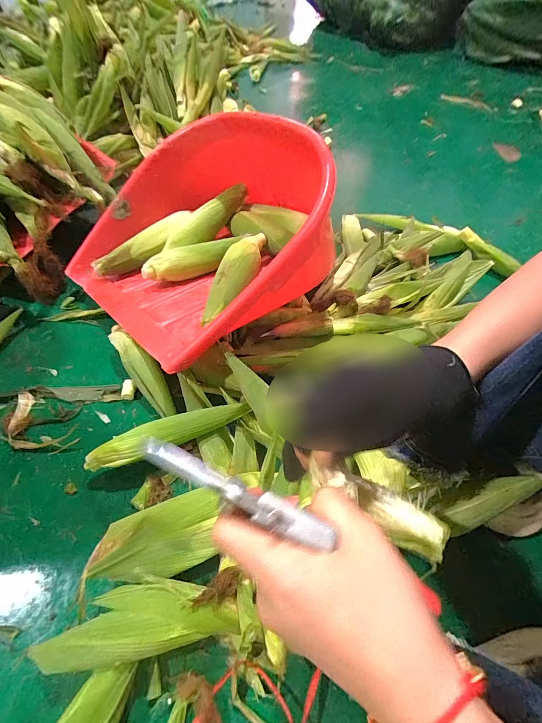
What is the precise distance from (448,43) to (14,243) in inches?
79.42

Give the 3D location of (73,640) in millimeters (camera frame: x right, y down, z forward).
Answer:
(-211, 297, 348)

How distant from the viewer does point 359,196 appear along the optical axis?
106.1 cm

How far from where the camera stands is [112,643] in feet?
1.106

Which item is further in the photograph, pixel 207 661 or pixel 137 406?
pixel 137 406

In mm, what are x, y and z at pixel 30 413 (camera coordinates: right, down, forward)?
(-397, 86, 551)

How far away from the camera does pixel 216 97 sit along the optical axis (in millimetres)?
1088

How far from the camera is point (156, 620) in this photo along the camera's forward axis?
0.347m

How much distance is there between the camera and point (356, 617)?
0.489 feet

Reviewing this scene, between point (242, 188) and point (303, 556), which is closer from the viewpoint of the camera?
point (303, 556)

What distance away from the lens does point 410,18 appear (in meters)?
1.572

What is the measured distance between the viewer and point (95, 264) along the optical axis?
2.213ft

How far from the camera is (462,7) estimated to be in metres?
1.577

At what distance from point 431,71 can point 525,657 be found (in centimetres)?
207.5

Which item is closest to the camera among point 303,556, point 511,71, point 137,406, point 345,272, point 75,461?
point 303,556

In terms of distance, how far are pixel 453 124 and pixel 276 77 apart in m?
0.785

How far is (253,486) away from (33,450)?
14.11 inches

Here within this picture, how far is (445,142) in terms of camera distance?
1163 mm

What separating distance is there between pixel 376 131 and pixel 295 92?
0.603 meters

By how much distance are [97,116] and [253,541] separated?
119.5 cm

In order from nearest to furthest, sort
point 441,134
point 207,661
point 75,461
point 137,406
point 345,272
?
1. point 207,661
2. point 75,461
3. point 137,406
4. point 345,272
5. point 441,134

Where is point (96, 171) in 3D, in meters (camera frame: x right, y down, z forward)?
(-0.399, -0.430, 0.781)

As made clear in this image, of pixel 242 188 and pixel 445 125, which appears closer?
pixel 242 188
